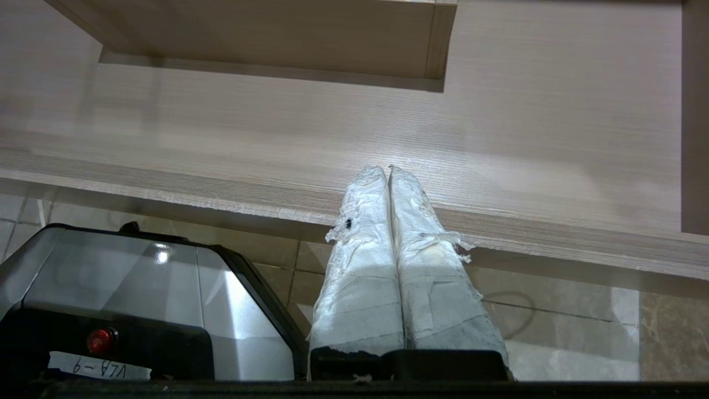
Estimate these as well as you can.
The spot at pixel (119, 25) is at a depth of 39 cm.
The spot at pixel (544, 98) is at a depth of 38 cm.
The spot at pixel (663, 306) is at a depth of 51 cm.
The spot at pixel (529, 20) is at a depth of 40 cm.
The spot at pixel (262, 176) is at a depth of 40 cm.
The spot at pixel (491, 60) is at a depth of 40 cm.
